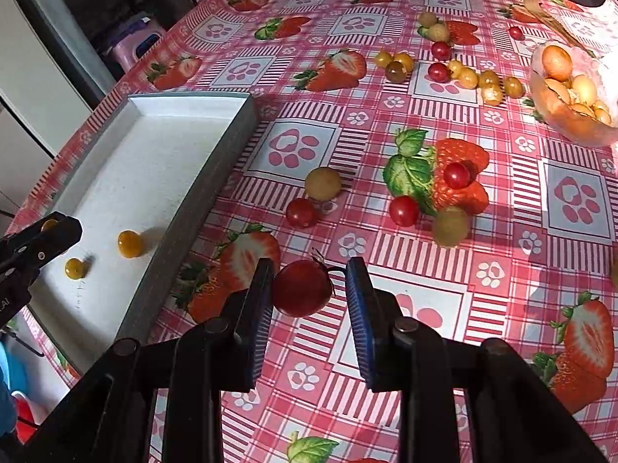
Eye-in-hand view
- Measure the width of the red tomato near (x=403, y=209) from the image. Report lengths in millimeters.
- ~21 mm.
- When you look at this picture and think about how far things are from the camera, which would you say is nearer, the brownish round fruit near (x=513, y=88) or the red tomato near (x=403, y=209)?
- The red tomato.
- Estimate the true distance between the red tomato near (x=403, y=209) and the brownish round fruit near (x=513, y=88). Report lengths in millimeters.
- ~183 mm.
